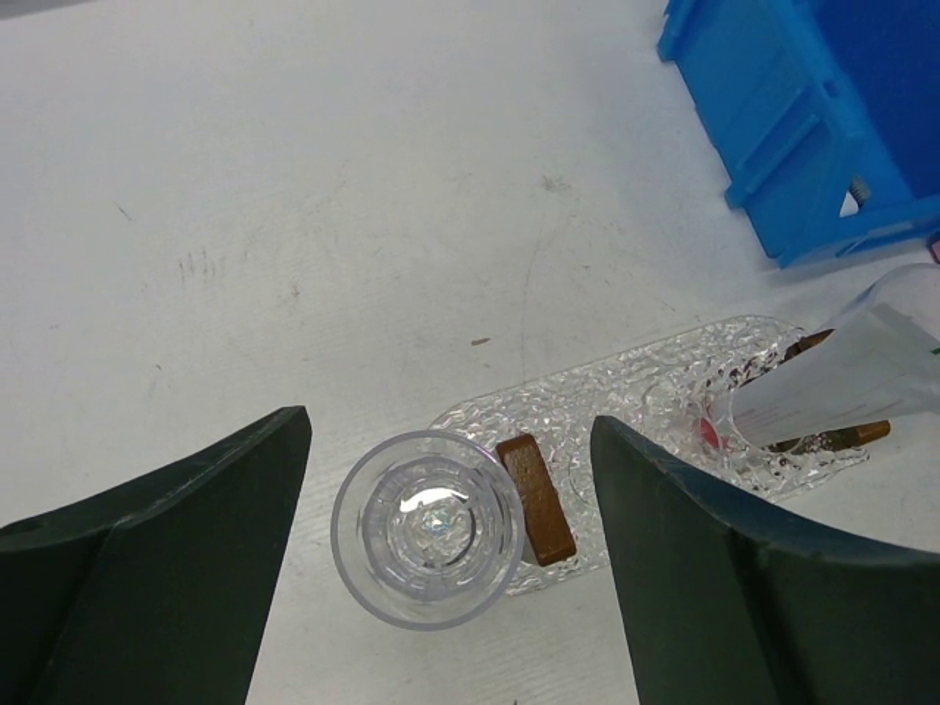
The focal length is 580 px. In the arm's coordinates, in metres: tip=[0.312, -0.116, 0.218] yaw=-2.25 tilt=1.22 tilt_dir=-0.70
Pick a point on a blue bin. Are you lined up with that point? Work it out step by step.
Blue bin: at (814, 91)
Spot straight below the gripper: (444, 482)
Offset right in the picture ≈ 0.194 m
Offset up in the picture ≈ 0.208 m
Picture right, in the arm's axes = (cos(yaw), sin(yaw)) = (cos(-2.25), sin(-2.25)) = (-0.628, -0.778)
Picture up, in the arm's axes = (-sin(yaw), cos(yaw)) = (0.778, -0.628)
Move = offset right * picture right + offset up * picture up = 0.194 * (-0.628, -0.778) + 0.208 * (0.778, -0.628) = (0.040, -0.282) m
Target = tip + move = (0.312, -0.116) + (0.040, -0.282) = (0.352, -0.398) m
Length of the move = sqrt(0.040^2 + (-0.282)^2) = 0.285 m
Lined up (within 0.02 m)? 0.285 >= 0.02, so no
